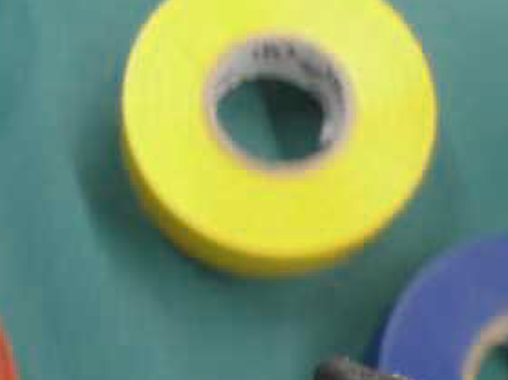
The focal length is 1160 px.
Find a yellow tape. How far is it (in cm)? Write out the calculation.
Position in the image: (293, 21)
Endpoints: (123, 116), (435, 116)
Size in the image = 435 - 123 = 312 px
True size ≈ 7.3 cm
Depth = focal length · true size / size in the image = 1160 · 7.3 / 312 = 27.1 cm
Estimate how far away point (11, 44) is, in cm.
29.6
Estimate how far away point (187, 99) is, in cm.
27.1
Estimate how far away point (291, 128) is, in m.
0.291
